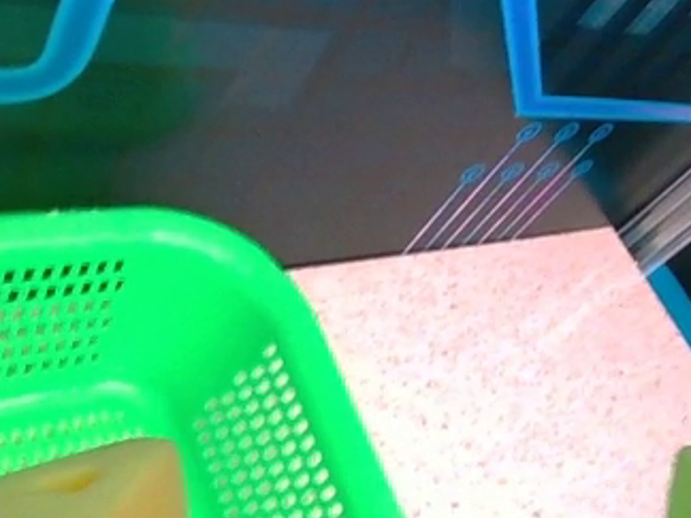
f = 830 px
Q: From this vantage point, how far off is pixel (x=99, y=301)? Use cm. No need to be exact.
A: roughly 37 centimetres
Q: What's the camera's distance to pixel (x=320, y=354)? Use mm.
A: roughly 359 millimetres
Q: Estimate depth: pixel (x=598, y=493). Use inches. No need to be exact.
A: roughly 21 inches
